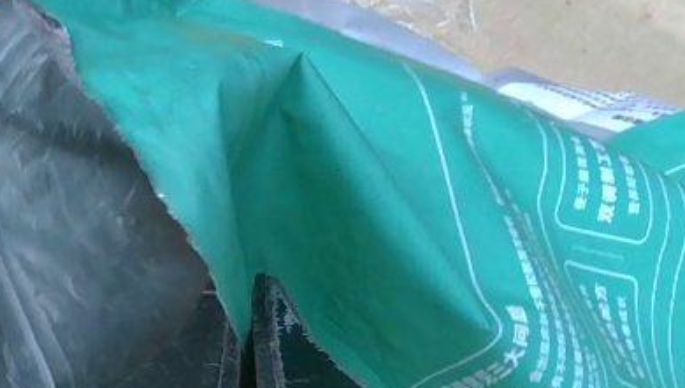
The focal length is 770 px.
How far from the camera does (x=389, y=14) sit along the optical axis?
42.8 centimetres

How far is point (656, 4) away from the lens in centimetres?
41.6

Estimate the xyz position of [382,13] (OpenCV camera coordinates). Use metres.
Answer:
(0.021, -0.100, 0.429)

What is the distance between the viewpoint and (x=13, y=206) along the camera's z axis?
0.151 meters

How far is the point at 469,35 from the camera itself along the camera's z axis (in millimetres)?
424

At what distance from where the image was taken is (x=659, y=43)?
41.5 centimetres

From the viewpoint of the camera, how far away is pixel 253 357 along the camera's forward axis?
0.341 ft

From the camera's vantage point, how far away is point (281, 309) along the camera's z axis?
0.132m

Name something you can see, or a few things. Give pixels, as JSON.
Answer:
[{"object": "green pouch", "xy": [552, 225]}]

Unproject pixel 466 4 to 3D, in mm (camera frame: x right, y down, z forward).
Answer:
(66, -103, 425)

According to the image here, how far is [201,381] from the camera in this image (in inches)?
3.62
